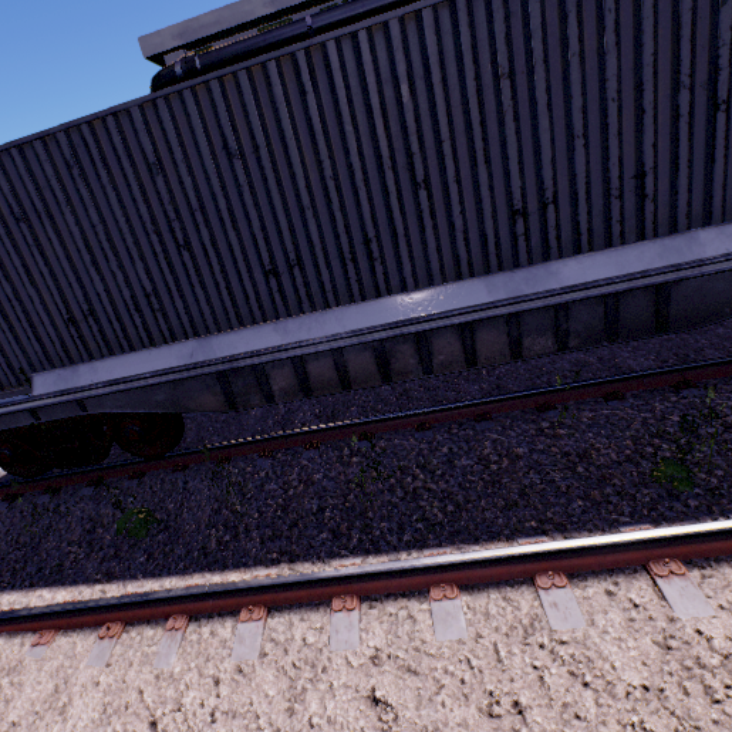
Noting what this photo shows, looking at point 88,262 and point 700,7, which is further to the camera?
point 88,262

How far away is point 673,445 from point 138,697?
16.0ft

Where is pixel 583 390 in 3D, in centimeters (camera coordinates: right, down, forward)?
(243, 27, 533)

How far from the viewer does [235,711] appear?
2823 mm

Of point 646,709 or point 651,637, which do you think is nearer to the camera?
point 646,709

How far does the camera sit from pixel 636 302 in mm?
4640

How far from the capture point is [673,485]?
3.78m

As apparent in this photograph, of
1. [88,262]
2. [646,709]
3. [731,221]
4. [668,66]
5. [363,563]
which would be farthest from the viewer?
[88,262]

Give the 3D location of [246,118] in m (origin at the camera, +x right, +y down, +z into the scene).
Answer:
(-1.14, -2.34, 4.24)

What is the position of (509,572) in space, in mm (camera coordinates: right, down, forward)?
(1009, 1466, 3313)

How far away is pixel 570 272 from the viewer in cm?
451

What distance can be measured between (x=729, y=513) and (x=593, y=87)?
3575 millimetres

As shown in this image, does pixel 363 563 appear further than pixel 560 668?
Yes

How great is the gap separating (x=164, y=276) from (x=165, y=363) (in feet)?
3.20

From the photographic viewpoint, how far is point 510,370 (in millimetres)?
6491

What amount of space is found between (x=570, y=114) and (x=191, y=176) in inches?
140

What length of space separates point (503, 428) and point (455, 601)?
7.68 feet

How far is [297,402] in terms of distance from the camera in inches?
277

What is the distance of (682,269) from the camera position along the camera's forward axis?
4370 mm

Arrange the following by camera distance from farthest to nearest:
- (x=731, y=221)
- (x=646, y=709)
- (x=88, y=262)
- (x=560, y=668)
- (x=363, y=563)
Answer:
(x=88, y=262)
(x=731, y=221)
(x=363, y=563)
(x=560, y=668)
(x=646, y=709)

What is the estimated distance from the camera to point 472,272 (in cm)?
469

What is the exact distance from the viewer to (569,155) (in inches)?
168

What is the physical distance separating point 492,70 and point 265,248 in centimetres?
260
